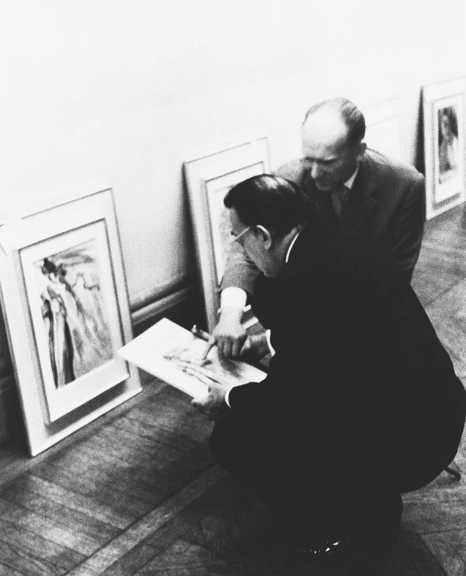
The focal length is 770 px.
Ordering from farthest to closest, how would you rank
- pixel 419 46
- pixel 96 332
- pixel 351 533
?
pixel 419 46 → pixel 96 332 → pixel 351 533

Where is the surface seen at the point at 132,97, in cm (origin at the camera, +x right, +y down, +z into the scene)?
(-40, -77, 312)

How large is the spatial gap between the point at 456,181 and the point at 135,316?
302cm

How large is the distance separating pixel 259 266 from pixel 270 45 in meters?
1.92

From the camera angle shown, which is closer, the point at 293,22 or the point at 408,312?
the point at 408,312

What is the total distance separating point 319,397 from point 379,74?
3.09 m

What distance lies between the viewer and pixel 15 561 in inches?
94.8

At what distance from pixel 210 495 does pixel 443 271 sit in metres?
2.36

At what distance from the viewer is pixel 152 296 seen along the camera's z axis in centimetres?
348

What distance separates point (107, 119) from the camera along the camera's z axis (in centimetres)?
304

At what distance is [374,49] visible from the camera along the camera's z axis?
455 cm

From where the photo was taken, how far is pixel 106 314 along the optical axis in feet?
10.2

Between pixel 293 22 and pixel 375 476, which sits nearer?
pixel 375 476

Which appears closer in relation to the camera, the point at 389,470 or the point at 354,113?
the point at 389,470

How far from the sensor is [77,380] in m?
3.03

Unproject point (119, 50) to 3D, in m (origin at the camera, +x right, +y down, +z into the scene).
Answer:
(-0.44, -0.93, 3.01)

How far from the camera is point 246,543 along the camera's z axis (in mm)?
2445

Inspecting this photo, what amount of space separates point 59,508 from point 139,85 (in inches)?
65.5

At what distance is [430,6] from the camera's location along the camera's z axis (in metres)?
4.95

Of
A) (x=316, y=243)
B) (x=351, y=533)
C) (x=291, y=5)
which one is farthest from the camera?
(x=291, y=5)

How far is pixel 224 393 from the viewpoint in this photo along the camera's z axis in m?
2.33

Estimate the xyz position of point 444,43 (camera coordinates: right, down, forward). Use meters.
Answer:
(1.42, -1.65, 5.20)

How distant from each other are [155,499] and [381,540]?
2.55 ft
